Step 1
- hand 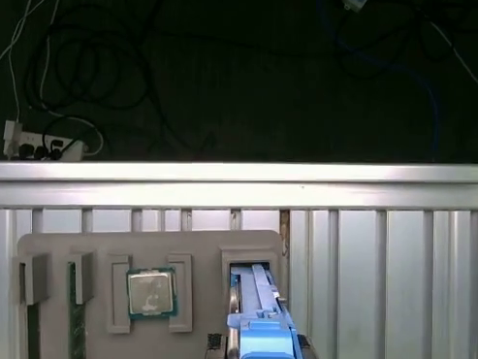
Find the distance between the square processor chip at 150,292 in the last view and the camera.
It's 284 mm away.
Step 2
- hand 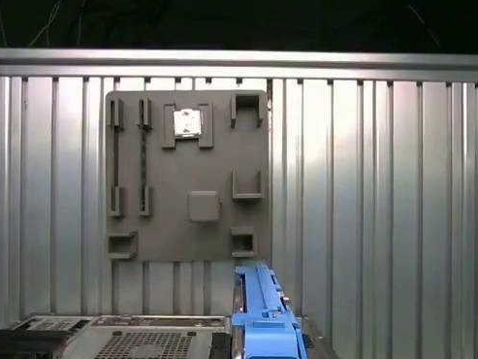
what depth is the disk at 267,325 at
Looks like 133 mm.
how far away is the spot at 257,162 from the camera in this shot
The spot at 257,162 sits about 496 mm away.
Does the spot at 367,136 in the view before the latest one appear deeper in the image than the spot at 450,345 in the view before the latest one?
yes
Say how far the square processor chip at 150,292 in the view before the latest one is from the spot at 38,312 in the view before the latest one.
I'd say 92 mm.
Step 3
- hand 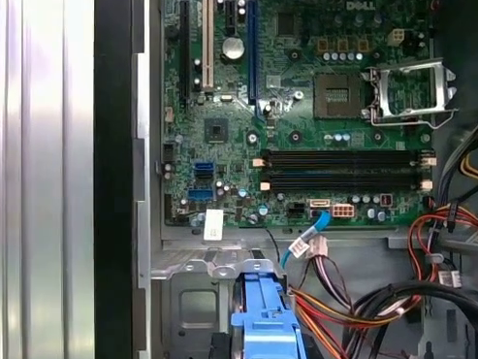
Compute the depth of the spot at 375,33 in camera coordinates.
I'd say 357 mm.
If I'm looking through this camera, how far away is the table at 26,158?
Maybe 366 mm.
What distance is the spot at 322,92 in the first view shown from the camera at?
1161 mm or so.
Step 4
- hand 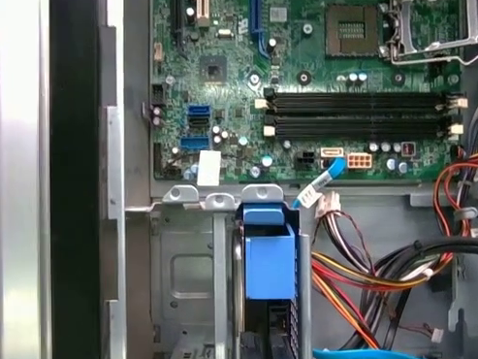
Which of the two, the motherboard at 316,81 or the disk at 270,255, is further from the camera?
Probably the motherboard.
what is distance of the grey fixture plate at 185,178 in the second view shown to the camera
It's roughly 490 mm from the lens.
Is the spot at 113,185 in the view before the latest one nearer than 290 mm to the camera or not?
yes
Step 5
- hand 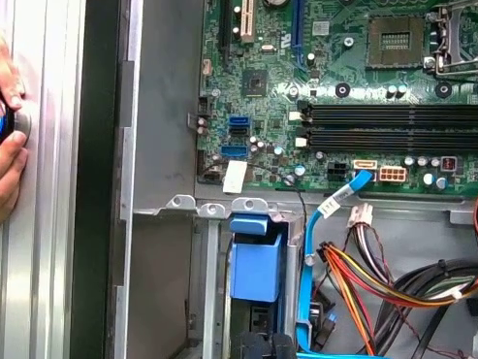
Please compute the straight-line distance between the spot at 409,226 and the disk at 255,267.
Looks like 181 mm.
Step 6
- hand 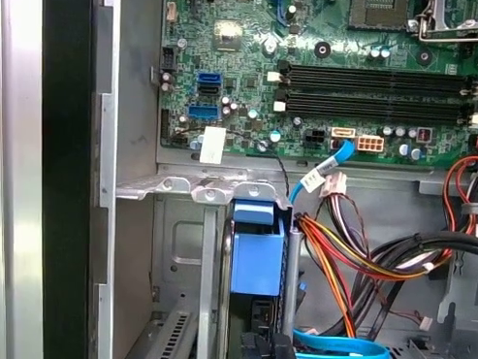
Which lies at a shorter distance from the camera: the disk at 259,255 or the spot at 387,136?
The nearer one is the disk at 259,255.
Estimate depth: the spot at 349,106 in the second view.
It's 510 mm away.
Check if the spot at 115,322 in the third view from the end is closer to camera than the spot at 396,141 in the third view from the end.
yes
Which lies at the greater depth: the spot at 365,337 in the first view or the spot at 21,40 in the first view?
The spot at 21,40 in the first view is further.
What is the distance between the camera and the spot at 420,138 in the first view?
1166 mm, roughly.
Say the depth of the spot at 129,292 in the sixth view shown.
249 mm from the camera.
